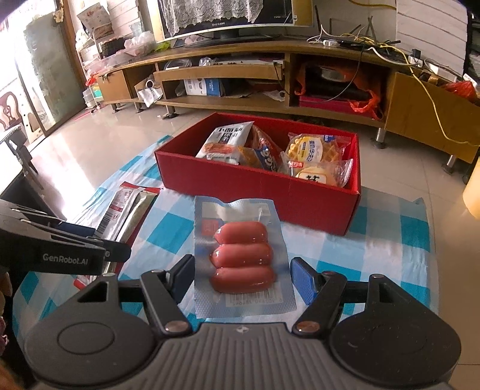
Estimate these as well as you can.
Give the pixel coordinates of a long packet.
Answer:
(x=126, y=207)
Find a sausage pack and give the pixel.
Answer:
(x=241, y=258)
